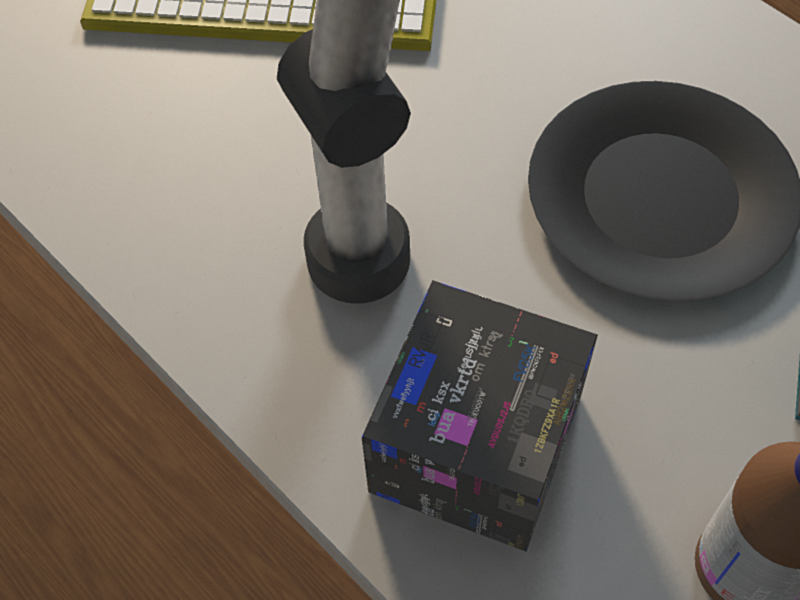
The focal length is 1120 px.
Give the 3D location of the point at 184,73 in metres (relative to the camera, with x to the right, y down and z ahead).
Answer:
(-0.181, -0.190, 0.942)

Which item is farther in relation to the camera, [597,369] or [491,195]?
[491,195]

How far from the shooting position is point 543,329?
704mm

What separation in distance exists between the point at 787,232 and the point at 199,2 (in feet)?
1.70

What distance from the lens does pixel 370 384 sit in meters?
0.79

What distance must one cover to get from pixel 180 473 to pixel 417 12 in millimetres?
965

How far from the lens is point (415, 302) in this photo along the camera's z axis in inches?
32.44

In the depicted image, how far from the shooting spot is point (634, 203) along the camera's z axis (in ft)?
2.82

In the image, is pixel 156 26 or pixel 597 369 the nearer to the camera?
pixel 597 369

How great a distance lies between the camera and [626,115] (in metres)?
0.90

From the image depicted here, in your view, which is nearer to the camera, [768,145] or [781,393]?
[781,393]

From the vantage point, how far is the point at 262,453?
766 millimetres

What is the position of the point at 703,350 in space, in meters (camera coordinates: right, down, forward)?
(0.216, 0.036, 0.799)

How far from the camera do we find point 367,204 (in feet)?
2.45

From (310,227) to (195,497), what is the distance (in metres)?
0.95

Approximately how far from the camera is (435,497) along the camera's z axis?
2.320 feet

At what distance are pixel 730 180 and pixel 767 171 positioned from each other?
0.03m
